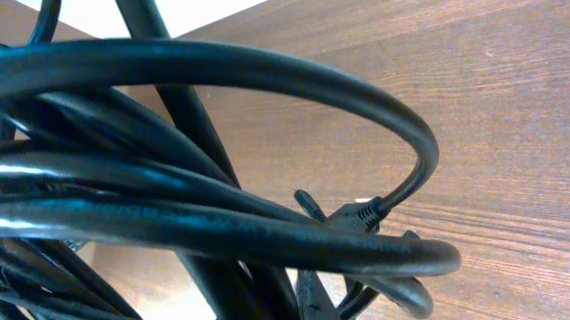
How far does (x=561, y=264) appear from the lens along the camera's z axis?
30.8 cm

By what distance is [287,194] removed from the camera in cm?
52.3

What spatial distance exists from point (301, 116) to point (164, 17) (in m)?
0.465

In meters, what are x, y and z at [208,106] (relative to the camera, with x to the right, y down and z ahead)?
(-0.163, -0.114, 0.700)

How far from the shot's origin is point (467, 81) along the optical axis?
0.394 metres

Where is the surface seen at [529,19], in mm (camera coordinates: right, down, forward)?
(272, -157, 369)

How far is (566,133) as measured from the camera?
0.327 metres

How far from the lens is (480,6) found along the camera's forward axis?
403mm

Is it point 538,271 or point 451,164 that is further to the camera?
point 451,164

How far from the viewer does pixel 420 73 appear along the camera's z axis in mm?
431

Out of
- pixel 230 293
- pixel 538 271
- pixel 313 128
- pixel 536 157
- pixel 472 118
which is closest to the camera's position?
pixel 230 293

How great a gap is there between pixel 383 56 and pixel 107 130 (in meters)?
0.467

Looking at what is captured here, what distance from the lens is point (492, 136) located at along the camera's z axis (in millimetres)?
365

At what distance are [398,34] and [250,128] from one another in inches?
11.48

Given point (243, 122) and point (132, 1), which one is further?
point (243, 122)

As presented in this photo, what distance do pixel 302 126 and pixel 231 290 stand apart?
47.7 centimetres

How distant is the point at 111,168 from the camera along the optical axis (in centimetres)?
5.6

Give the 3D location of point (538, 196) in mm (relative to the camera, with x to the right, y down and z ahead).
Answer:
(255, 37, 330)

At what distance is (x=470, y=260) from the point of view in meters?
0.353

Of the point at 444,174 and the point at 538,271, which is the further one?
the point at 444,174

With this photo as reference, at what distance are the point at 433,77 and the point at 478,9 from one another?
9.4cm

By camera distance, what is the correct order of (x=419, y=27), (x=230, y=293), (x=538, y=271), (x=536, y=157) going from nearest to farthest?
(x=230, y=293)
(x=538, y=271)
(x=536, y=157)
(x=419, y=27)

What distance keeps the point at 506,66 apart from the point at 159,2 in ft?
2.194
